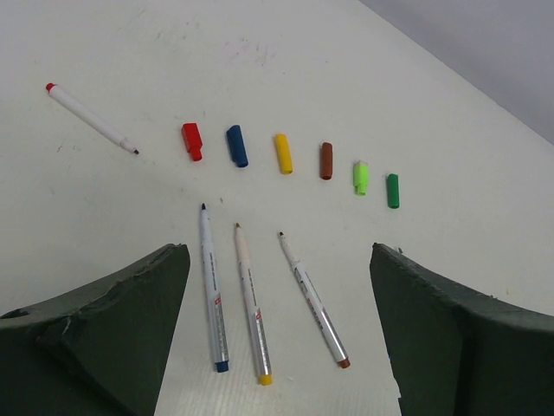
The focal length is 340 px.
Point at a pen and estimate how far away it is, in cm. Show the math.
Location: (314, 302)
Edge pixels: (280, 232), (346, 368)
Apparent size = sqrt((346 - 280)^2 + (368 - 232)^2) = 151 px
Physical size ≈ 13.2 cm
Depth = focal length * physical size / apparent size = 340 * 13.2 / 151 = 29.7 cm
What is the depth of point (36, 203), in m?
0.241
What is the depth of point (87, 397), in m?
0.076
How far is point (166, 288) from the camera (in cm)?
12.3
